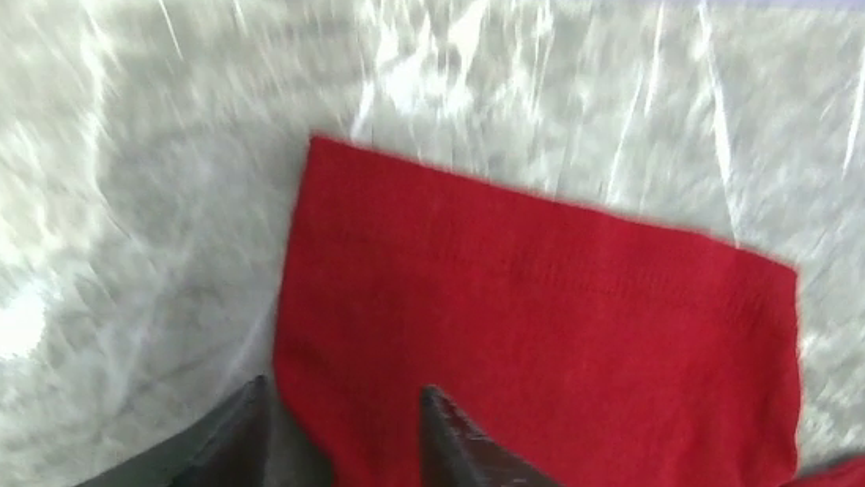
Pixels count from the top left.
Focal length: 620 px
* **side shift to align with the red cloth near (x=623, y=350) (centimetres; count right as positive):** 9.0
* **gripper advance to level with the red cloth near (x=623, y=350) (centimetres):** 4.3
